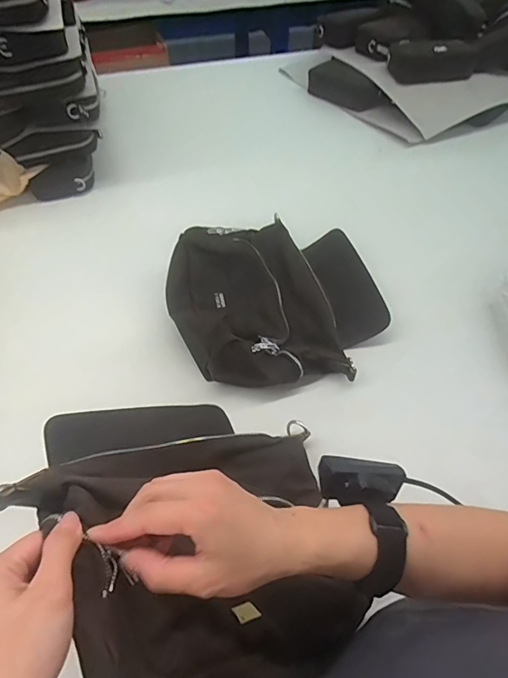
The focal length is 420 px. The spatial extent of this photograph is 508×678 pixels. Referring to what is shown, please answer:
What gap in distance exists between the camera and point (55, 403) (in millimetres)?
552

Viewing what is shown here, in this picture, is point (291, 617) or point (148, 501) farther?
point (291, 617)

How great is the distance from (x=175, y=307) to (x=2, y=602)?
0.441m

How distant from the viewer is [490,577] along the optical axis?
0.993ft

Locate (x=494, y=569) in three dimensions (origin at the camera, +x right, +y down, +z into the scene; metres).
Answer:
(0.172, 0.165, 0.304)

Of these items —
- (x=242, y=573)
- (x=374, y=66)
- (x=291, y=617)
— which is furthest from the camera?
(x=374, y=66)

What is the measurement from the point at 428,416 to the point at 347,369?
15.5 cm

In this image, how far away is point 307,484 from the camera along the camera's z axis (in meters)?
0.481

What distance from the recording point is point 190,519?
0.269 m

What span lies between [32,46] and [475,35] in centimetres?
104.3

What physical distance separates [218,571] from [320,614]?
0.530ft

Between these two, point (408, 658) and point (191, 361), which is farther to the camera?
point (191, 361)

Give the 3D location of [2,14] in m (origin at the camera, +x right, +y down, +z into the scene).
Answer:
(-0.394, -0.508, 0.664)

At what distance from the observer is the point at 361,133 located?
1.081 meters

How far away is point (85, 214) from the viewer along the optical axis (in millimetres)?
902

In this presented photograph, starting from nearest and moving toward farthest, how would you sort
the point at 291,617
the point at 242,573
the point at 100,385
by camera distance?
the point at 242,573, the point at 291,617, the point at 100,385

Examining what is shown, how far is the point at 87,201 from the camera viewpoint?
0.910 metres

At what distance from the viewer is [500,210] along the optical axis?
979 mm

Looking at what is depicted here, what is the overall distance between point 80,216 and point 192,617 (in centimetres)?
82.3

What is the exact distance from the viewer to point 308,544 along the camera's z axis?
294mm

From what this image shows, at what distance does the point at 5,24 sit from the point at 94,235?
0.364 meters

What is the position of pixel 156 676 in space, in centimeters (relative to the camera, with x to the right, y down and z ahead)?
(-5.7, 19.8, 24.9)

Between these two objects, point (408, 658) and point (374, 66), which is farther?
point (374, 66)
